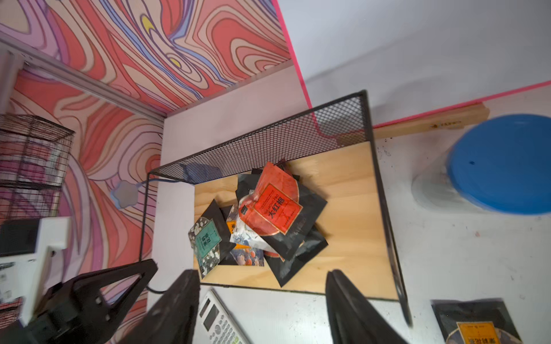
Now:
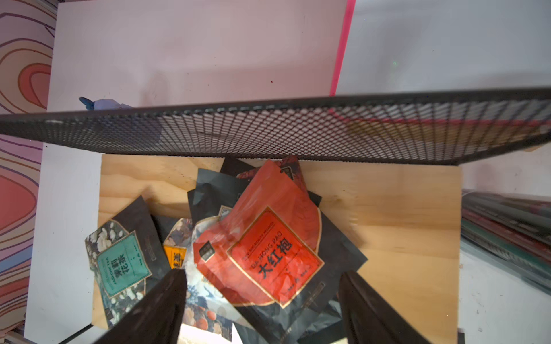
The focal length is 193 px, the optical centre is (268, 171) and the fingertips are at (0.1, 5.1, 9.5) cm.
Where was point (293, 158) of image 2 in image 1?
[282, 159]
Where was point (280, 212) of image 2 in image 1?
[276, 184]
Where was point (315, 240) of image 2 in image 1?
[296, 196]
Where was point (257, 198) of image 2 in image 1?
[264, 179]
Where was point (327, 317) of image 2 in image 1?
[313, 241]
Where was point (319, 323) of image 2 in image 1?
[308, 245]
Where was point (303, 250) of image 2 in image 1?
[290, 201]
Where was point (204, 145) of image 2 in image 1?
[240, 164]
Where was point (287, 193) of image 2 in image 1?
[278, 174]
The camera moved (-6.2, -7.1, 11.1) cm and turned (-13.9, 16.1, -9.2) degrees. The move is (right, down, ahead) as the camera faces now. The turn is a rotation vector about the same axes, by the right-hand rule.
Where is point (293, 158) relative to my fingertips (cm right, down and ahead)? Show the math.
Same point in image 1: (282, 159)
Lens distortion: small
With the camera's turn undone = (282, 159) rotated by (13.9, -16.1, 9.2) degrees = (232, 108)
Disparity in x = 232 − 293 = -61 px
Pixels from centre = 232 − 268 = -36 px
Depth = (focal length × move right − pixels from centre × move ahead) ÷ disparity = (193 × (-6.2) − (-36) × 11.1) ÷ (-61) = (-1196.6 − (-399.6)) ÷ (-61) = -797 ÷ (-61) = 13.1 cm
Right of the camera = (x − centre x) × depth ÷ focal length = (293 − 268) × 13.1 ÷ 193 = 1.7 cm
Down from the camera = (y − centre y) × depth ÷ focal length = (158 − 171) × 13.1 ÷ 193 = -0.9 cm
From the fingertips = (right, down, depth) − fingertips = (1.7, -0.9, 13.1) − (0.1, 5.1, 9.5) = (1.6, -6.0, 3.6) cm
Would the fingertips close on that exact spot? no
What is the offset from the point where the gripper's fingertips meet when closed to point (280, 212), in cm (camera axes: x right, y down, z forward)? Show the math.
Same point in image 1: (276, 184)
Lens distortion: small
With the camera's turn undone = (276, 184) rotated by (13.9, -16.1, 9.2) degrees = (222, 133)
Disparity in y = 133 − 212 = -79 px
Pixels from centre = 133 − 171 = -38 px
Depth = (focal length × move down − pixels from centre × move ahead) ÷ disparity = (193 × (-7.1) − (-38) × 11.1) ÷ (-79) = (-1370.3 − (-421.8)) ÷ (-79) = -948.5 ÷ (-79) = 12.0 cm
Right of the camera ≈ 0.8 cm
Down from the camera ≈ 2.3 cm
From the fingertips = (right, down, depth) − fingertips = (0.8, 2.3, 12.0) − (0.1, 5.1, 9.5) = (0.7, -2.8, 2.5) cm
Would the fingertips close on that exact spot? no
